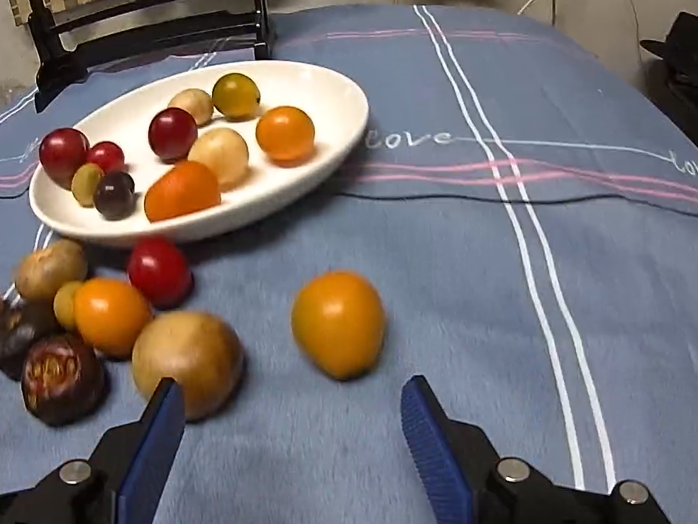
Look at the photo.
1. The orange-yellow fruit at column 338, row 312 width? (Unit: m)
0.036 m
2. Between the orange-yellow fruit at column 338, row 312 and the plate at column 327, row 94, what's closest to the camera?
Going with the orange-yellow fruit.
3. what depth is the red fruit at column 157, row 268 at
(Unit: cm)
Estimated at 20.3 cm.
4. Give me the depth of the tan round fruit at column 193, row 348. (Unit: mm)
I'd estimate 157 mm.
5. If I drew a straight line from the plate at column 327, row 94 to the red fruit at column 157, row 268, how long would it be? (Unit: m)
About 0.209 m apart.
